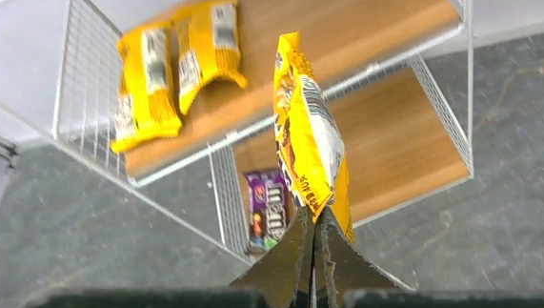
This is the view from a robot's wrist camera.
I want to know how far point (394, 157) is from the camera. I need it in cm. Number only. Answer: 51.9
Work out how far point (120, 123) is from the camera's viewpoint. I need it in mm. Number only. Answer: 365
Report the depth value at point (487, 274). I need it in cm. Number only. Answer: 41.9
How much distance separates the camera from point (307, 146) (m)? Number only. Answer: 0.152
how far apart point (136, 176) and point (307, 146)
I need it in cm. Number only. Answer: 23.8
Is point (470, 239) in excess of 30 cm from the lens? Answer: Yes
